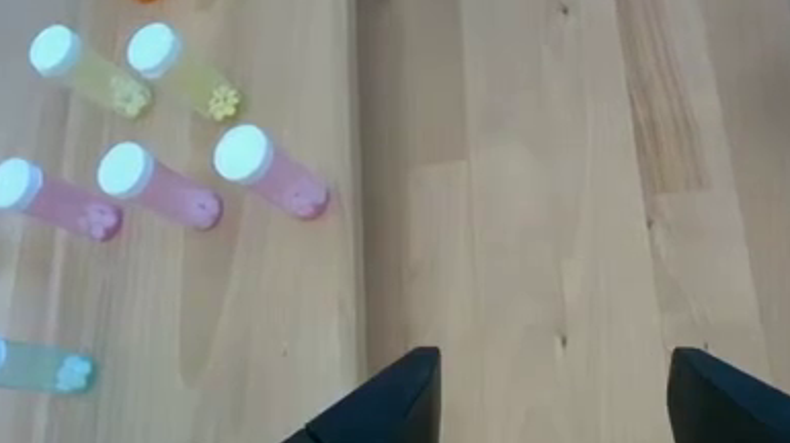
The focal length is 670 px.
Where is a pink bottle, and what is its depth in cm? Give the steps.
Location: (138, 181)
Edge pixels: (105, 158), (213, 226)
Apparent size = √((213 − 105)² + (226 − 158)²) = 128 px
True size ≈ 6.3 cm
Distance = focal length × true size ÷ apparent size = 670 × 6.3 ÷ 128 = 33.0 cm
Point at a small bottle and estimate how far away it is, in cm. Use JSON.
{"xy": [68, 62], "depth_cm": 34.8}
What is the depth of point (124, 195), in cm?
31.3
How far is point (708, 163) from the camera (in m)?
0.349
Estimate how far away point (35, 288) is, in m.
0.446
